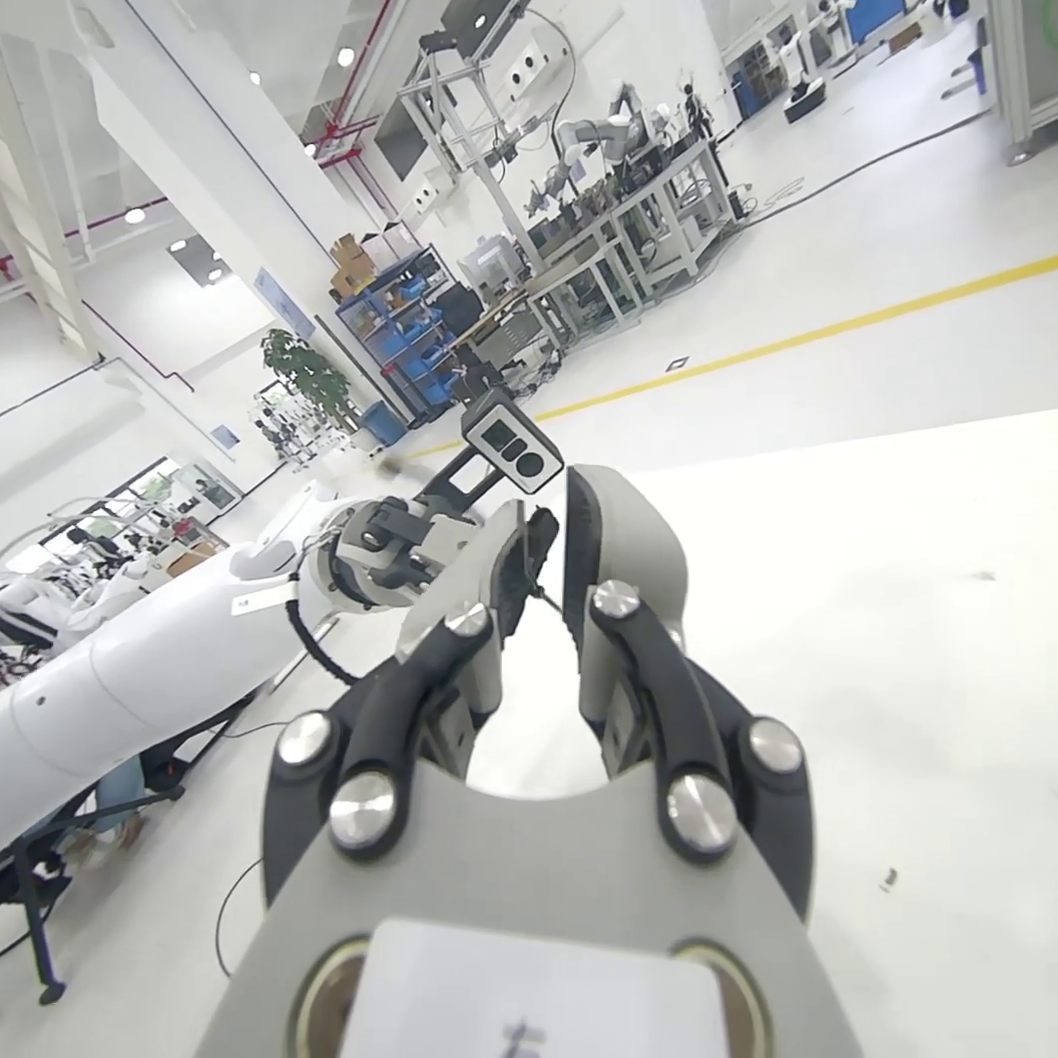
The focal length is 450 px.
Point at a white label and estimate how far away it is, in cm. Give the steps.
Pixel: (437, 990)
Opposite edges: (359, 988), (717, 988)
Apparent size = 717 - 359 = 358 px
Physical size: about 3.5 cm
Depth = focal length * physical size / apparent size = 450 * 3.5 / 358 = 4.4 cm
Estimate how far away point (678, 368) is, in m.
2.58
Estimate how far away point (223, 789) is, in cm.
204.7
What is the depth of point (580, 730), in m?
0.40
